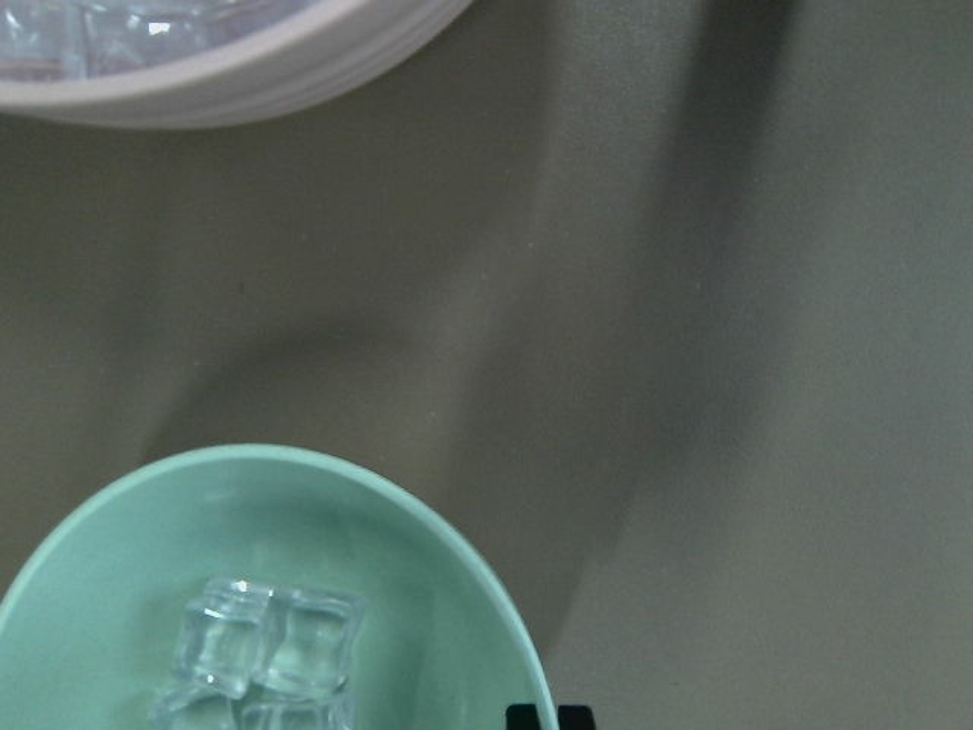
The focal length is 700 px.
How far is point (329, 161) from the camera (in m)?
0.204
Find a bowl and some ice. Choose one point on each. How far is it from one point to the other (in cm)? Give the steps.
Bowl: at (444, 654), depth ≈ 19.0 cm
Ice: at (312, 624), depth ≈ 18.5 cm
Offset across the image ≈ 3.6 cm
Depth offset = 19.0 - 18.5 = 0.5 cm
Total distance = √(offset across the image² + depth offset²) = √(3.6² + 0.5²) = 3.6 cm
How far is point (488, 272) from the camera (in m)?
0.201
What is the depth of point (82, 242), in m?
0.209
